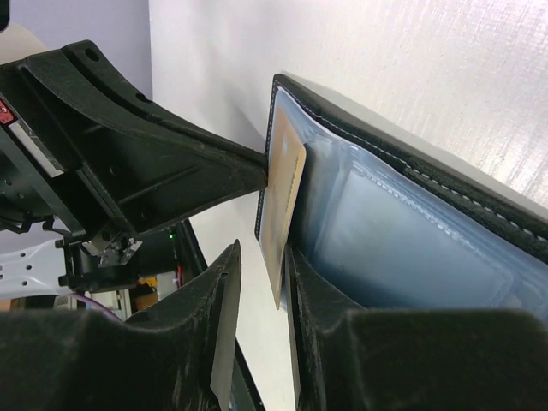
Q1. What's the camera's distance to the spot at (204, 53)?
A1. The spot at (204, 53) is at a depth of 28 centimetres.

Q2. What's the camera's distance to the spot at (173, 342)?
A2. The spot at (173, 342) is at a depth of 5 centimetres.

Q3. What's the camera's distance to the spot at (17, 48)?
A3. The spot at (17, 48) is at a depth of 16 centimetres.

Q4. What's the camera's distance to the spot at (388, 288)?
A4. The spot at (388, 288) is at a depth of 11 centimetres.

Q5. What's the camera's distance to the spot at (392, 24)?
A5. The spot at (392, 24) is at a depth of 10 centimetres.

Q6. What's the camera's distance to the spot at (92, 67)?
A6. The spot at (92, 67) is at a depth of 17 centimetres.

